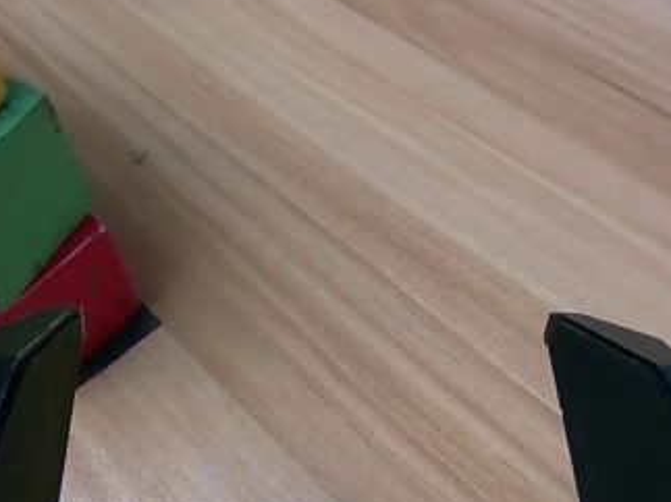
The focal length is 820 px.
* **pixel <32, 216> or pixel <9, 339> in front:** Pixel <9, 339>
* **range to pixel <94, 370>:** 22.4 centimeters
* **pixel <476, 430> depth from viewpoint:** 20.8 centimeters
